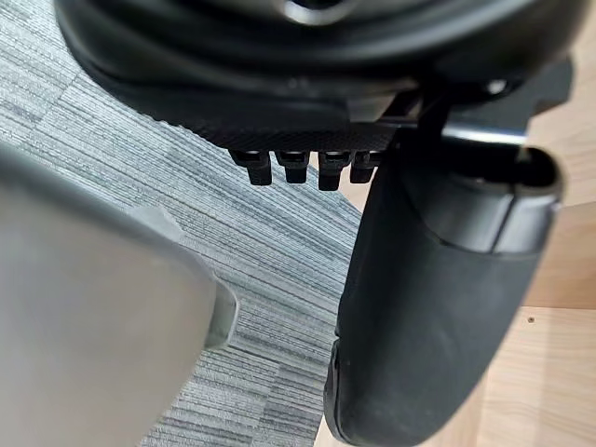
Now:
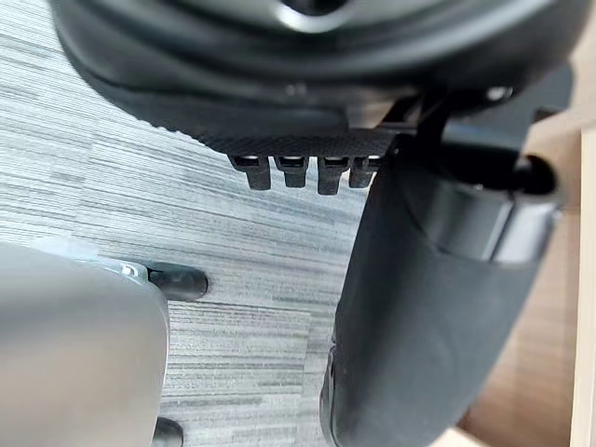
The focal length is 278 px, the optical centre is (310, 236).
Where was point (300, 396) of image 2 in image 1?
out of view
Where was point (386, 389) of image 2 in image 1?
moved
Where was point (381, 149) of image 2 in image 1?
on the gripper
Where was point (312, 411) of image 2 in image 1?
out of view
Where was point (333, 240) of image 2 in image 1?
[328, 279]
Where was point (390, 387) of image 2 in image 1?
moved
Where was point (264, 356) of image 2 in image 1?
[202, 414]
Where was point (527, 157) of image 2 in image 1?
on the gripper
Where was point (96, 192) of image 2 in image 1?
[49, 139]
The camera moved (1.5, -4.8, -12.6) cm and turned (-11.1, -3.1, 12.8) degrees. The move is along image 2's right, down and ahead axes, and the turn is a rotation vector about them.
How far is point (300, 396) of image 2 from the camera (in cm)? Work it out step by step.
Match in image 1: out of view, so can't triangulate
Depth by eye ≈ 64.7 cm
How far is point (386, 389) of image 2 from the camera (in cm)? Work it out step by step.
Match in image 1: it moved, so can't triangulate
Depth by eye ≈ 6.2 cm
